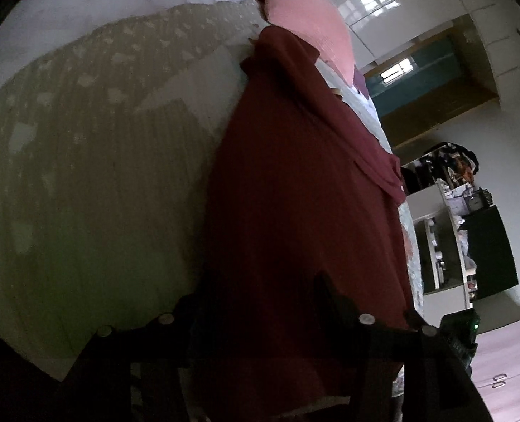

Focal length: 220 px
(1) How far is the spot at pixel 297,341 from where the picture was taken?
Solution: 105 mm.
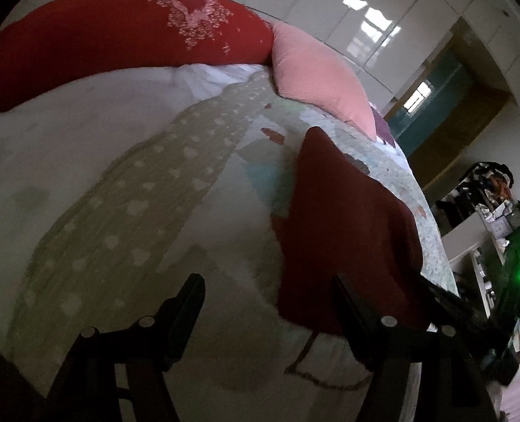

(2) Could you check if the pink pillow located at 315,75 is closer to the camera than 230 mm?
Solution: No.
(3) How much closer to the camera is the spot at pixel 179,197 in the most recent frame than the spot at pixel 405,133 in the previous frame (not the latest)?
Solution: 2053 mm.
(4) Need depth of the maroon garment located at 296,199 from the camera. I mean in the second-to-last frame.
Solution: 157 mm.
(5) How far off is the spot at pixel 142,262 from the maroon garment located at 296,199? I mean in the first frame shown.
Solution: 110 mm.
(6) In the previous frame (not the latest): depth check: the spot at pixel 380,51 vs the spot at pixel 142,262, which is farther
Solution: The spot at pixel 380,51.
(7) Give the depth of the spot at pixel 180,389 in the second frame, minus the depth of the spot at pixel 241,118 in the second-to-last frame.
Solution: -66 mm.
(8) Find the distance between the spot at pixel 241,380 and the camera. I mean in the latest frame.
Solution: 122 mm.
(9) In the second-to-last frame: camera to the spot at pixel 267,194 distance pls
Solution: 143 mm.
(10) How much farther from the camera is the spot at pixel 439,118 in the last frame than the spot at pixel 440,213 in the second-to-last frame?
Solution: 952 mm.
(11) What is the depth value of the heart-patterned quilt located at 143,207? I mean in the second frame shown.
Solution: 166 mm.
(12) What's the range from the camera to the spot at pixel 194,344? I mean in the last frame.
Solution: 126 mm.
